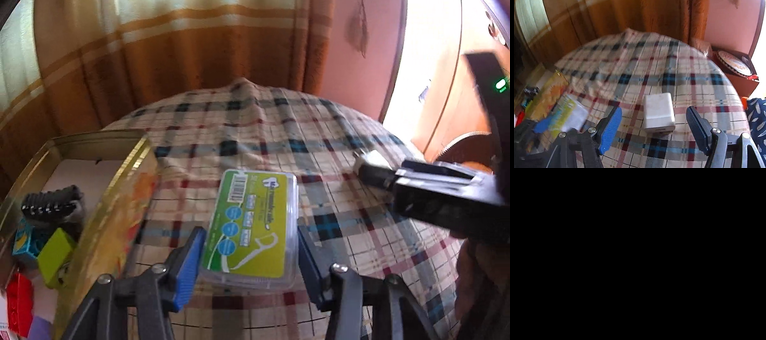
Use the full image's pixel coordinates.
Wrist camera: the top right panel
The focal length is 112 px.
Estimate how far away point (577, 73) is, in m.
0.24
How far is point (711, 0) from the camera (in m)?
0.45
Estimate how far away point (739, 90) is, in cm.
45.8
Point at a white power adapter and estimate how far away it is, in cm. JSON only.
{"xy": [659, 114], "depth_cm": 12.7}
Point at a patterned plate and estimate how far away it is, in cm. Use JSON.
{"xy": [734, 64], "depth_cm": 50.2}
